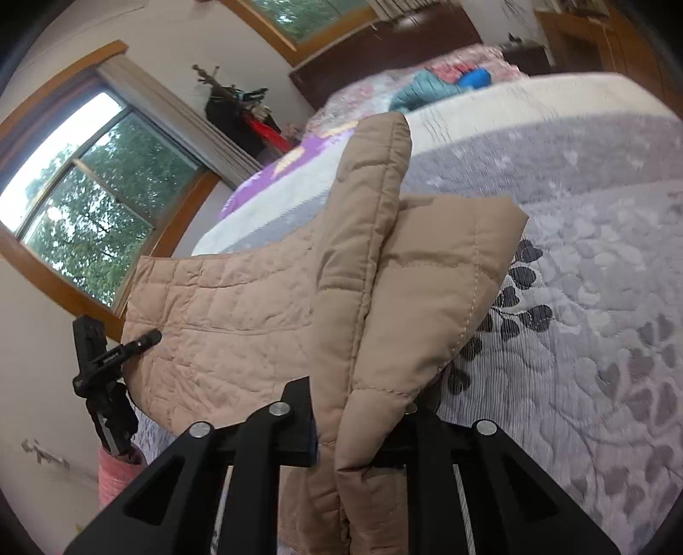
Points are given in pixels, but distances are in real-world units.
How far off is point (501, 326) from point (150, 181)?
85.20 inches

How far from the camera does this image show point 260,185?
1.032 meters

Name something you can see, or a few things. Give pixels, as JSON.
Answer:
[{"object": "wood-framed window", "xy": [85, 179]}]

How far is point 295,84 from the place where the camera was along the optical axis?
6.529 ft

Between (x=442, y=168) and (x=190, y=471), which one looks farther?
(x=442, y=168)

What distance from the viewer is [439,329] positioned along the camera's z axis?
7.4 cm

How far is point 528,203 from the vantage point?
0.192 m

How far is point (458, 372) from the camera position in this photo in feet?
0.540

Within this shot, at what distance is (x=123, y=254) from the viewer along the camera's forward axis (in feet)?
4.112

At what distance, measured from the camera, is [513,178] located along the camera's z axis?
21.4 cm

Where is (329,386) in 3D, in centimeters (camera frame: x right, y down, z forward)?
(-0.4, 3.0, 7.9)

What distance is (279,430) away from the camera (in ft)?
0.230

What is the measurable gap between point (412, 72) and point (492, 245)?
7.346 feet

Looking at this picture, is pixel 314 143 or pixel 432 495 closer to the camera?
pixel 432 495

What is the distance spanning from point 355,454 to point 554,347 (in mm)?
148

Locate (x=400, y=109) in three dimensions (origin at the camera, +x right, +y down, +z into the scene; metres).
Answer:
(0.278, -0.881, 1.030)

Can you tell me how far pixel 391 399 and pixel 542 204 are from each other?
234 millimetres

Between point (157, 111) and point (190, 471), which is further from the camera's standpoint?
point (157, 111)
